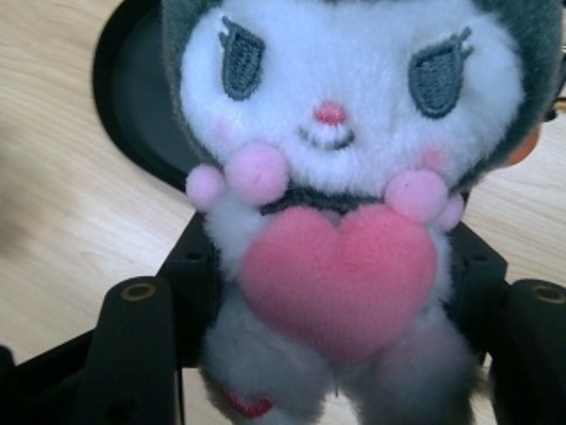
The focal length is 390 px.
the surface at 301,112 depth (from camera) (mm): 74
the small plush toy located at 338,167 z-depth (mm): 75
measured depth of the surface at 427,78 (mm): 70
